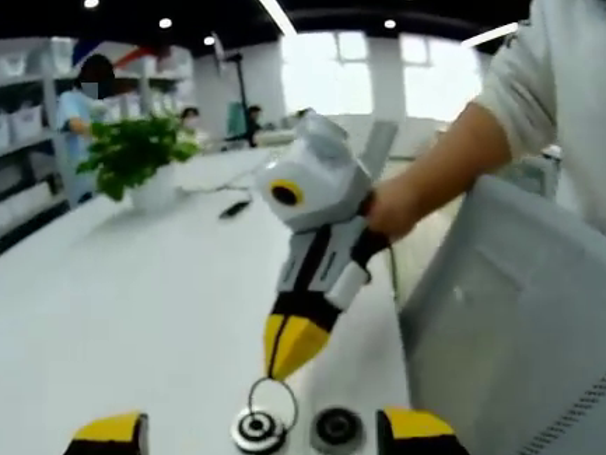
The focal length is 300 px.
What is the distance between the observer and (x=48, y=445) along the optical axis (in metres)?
0.14

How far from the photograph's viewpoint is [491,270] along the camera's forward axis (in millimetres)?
244

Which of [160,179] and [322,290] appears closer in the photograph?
[322,290]

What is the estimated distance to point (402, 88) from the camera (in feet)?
15.18

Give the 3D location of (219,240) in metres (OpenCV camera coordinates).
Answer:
(-0.164, 0.023, 0.569)

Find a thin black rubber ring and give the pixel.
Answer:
(269,394)

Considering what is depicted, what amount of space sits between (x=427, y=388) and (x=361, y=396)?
0.08 meters

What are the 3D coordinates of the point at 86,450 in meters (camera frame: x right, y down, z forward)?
(-0.064, 0.066, 0.053)

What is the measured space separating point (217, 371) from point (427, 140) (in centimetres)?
543.2

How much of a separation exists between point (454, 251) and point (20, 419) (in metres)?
0.52

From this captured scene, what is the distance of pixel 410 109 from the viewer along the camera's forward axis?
4730 millimetres

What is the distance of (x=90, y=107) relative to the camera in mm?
1314

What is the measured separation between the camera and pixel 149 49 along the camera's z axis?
10.452ft

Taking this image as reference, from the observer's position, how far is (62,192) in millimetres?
1904

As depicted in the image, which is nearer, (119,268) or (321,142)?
(321,142)

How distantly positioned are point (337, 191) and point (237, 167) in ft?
3.75

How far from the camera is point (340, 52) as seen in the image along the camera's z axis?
14.985 feet

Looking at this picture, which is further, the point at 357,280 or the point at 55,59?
the point at 55,59
